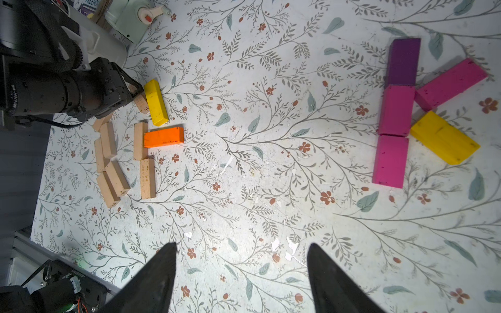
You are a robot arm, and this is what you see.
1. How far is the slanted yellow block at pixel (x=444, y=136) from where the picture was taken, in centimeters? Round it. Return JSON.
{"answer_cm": 21}
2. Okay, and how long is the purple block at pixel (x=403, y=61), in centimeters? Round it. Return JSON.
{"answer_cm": 6}
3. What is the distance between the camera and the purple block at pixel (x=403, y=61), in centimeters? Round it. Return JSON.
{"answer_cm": 23}
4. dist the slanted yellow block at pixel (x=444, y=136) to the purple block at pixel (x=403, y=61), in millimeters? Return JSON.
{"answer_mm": 101}
